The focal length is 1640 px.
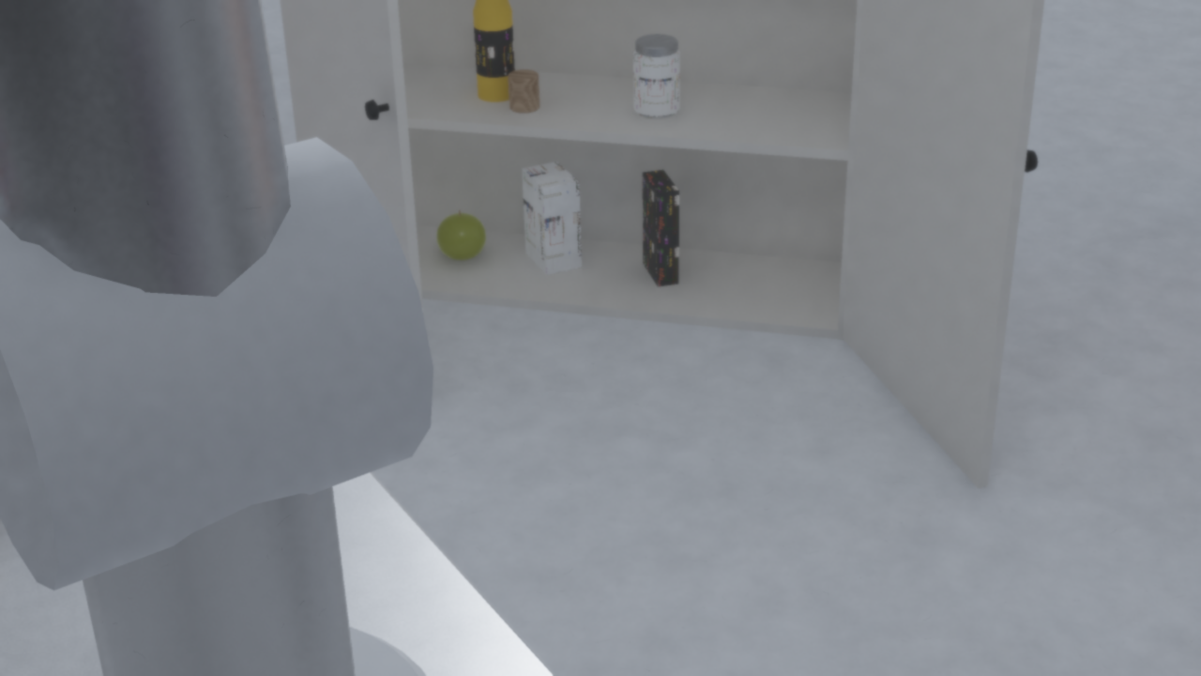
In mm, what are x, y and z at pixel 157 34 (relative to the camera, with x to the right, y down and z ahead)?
(-99, -68, 366)

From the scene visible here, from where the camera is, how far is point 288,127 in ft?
10.850

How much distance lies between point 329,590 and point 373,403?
0.070 meters

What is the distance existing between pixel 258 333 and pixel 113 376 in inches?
1.42

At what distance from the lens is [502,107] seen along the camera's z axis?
253.4 centimetres

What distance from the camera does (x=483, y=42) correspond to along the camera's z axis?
2.509 metres

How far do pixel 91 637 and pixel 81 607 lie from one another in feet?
0.063

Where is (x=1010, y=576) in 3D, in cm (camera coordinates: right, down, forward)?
(50.0, 29.0, 200.2)

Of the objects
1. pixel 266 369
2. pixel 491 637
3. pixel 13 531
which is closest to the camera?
pixel 266 369

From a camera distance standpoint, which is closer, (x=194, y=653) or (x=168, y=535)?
(x=168, y=535)

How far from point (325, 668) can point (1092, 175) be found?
277.5 centimetres

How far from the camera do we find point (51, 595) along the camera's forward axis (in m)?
0.617

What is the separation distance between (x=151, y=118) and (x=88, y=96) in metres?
0.014

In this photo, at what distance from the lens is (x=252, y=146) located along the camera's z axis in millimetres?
393

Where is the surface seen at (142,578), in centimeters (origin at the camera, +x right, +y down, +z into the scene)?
(-11.9, 6.3, 42.7)

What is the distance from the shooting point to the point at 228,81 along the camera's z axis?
1.254 ft

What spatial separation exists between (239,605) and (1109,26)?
3.620 m

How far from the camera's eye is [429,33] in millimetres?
2679

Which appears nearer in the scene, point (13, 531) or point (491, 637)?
point (13, 531)

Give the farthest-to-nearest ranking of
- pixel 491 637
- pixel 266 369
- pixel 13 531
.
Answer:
1. pixel 491 637
2. pixel 13 531
3. pixel 266 369

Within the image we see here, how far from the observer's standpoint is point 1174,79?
11.300ft

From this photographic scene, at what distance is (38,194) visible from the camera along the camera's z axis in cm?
38.1

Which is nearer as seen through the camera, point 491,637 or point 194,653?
point 194,653
